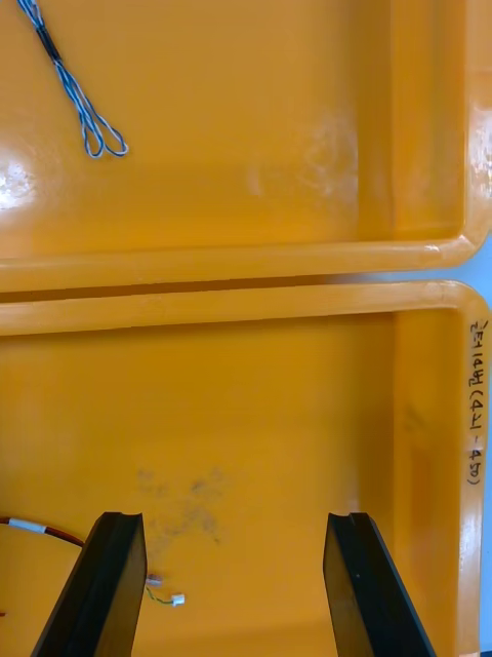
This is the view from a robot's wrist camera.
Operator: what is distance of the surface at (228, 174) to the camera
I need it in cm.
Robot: 25.1 centimeters.
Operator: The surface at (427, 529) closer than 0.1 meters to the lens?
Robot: No.
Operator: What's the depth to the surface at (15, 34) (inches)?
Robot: 9.0 inches.
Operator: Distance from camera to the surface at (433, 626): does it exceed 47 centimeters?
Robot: No.
